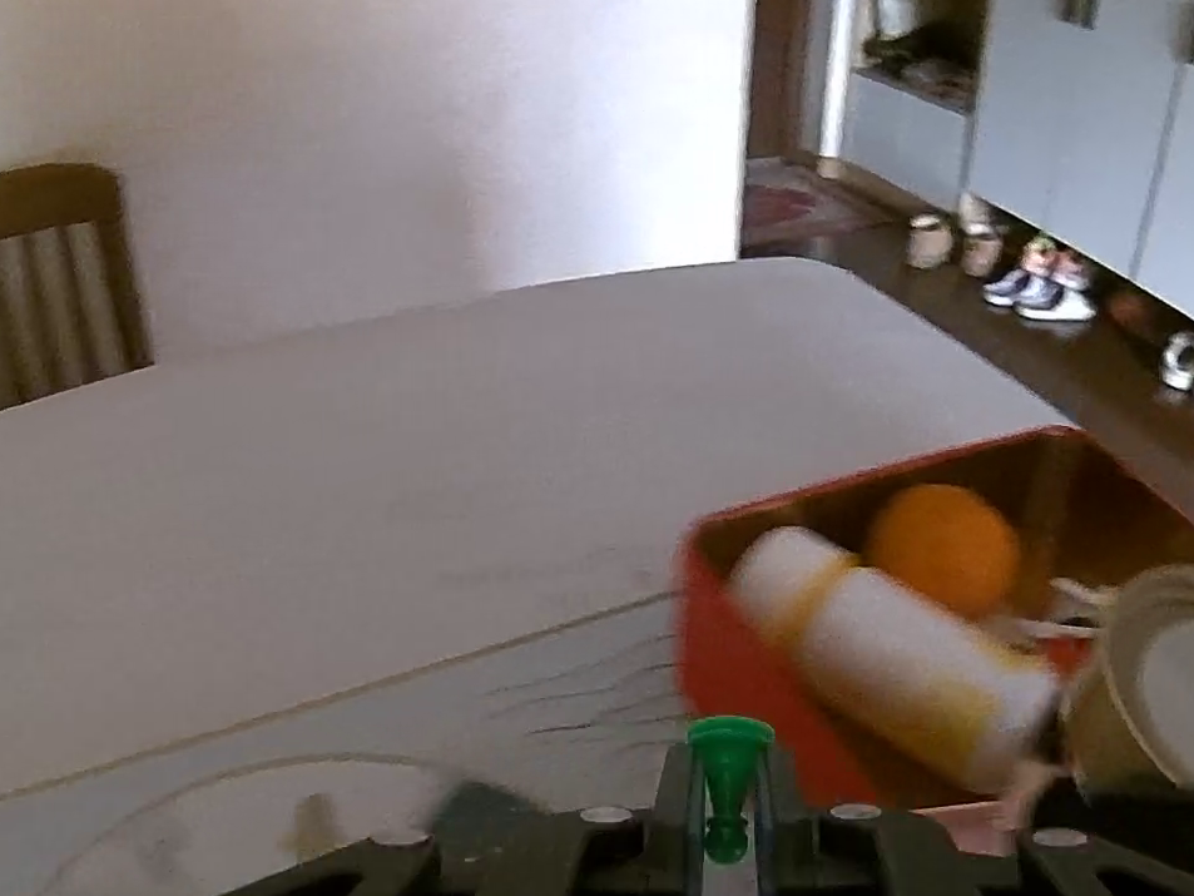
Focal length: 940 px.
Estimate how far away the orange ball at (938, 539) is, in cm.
33.8
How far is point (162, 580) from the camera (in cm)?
35.3
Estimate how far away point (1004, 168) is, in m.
2.356
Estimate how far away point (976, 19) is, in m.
2.514
